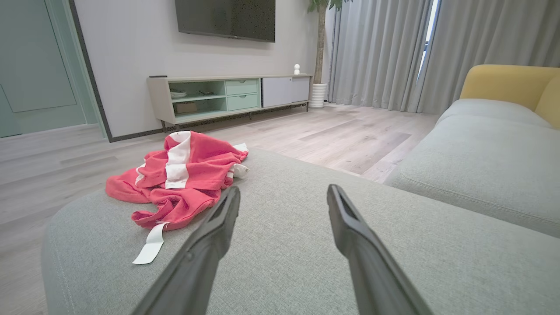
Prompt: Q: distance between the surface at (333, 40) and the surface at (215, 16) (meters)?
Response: 2.370 meters

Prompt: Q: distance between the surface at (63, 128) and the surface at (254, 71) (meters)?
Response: 2.282 meters

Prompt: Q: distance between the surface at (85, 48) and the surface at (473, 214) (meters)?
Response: 2.375 meters

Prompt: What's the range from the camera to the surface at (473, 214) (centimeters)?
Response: 33.0 centimeters

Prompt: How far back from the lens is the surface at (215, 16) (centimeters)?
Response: 206.5 centimeters

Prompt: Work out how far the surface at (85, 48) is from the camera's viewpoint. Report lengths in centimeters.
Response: 154.5 centimeters

